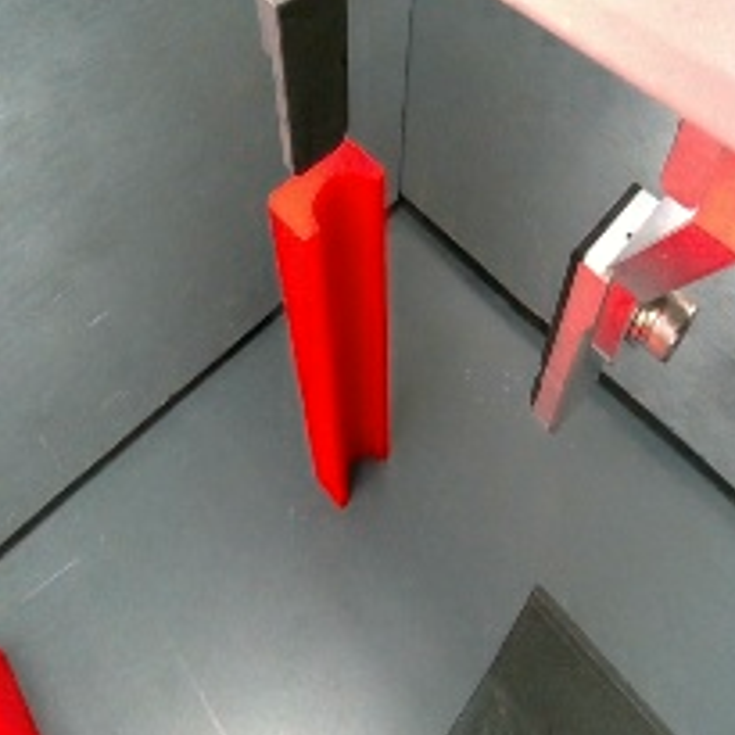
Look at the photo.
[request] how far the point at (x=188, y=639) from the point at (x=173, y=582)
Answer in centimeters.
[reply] 2.5
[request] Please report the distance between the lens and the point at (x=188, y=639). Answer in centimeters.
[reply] 27.9
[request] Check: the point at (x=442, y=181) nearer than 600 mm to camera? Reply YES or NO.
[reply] YES
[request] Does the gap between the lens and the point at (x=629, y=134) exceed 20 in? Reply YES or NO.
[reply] NO
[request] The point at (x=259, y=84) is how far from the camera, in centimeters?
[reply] 35.4
